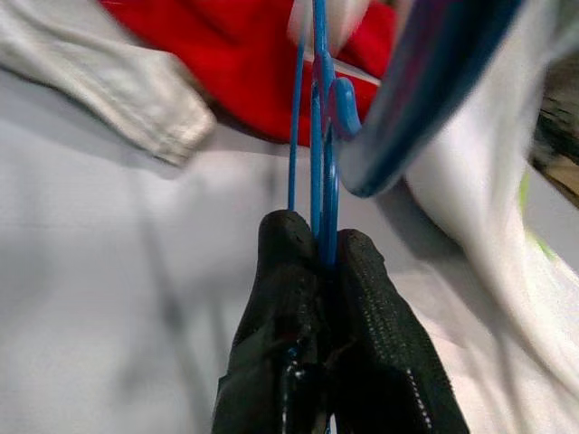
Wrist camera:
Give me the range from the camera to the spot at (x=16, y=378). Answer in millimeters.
Approximately 126 millimeters.

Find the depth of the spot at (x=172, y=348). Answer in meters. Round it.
Depth: 0.15 meters.

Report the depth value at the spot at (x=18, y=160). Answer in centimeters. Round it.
Maybe 17 centimeters.

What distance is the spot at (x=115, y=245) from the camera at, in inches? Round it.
7 inches or so.

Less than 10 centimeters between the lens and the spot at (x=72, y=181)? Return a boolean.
False

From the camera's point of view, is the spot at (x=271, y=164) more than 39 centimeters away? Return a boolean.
False

